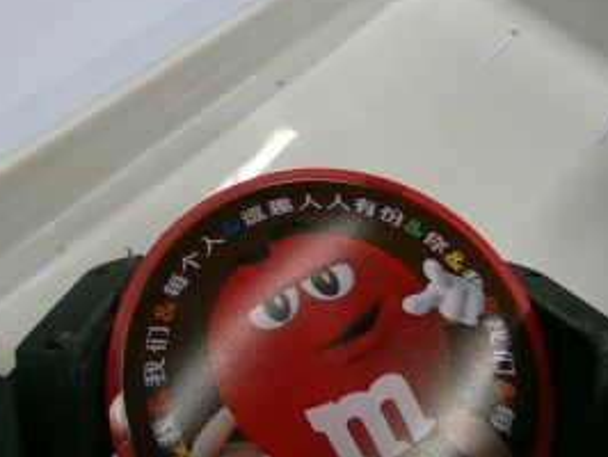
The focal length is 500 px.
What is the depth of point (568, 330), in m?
0.07
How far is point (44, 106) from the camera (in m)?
0.20
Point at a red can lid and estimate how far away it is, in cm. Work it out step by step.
Location: (330, 378)
Opposite edges: (111, 348), (545, 352)
Size in the image = √((545 − 111)² + (352 − 348)²) = 434 px
Physical size ≈ 6.4 cm
Depth = focal length × physical size ÷ size in the image = 500 × 6.4 ÷ 434 = 7.4 cm
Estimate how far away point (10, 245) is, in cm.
17.0
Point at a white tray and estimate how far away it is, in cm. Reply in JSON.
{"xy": [542, 101], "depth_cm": 23.1}
